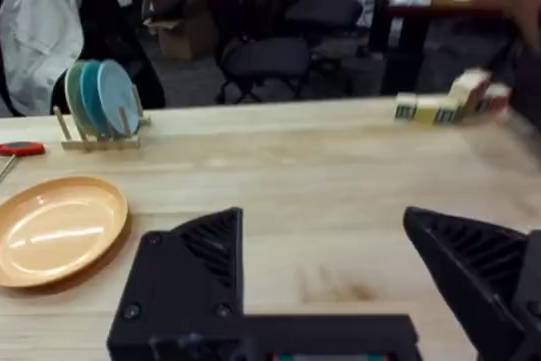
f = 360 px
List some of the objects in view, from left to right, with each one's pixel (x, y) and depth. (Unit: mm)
1. green plate: [72, 87], 549 mm
2. wooden dish rack: [74, 137], 592 mm
3. blue plate: [90, 99], 552 mm
4. black chair: [108, 34], 1221 mm
5. blue plate: [115, 92], 578 mm
6. cardboard box: [193, 38], 2798 mm
7. black chair: [246, 57], 1847 mm
8. small yellow box: [432, 109], 586 mm

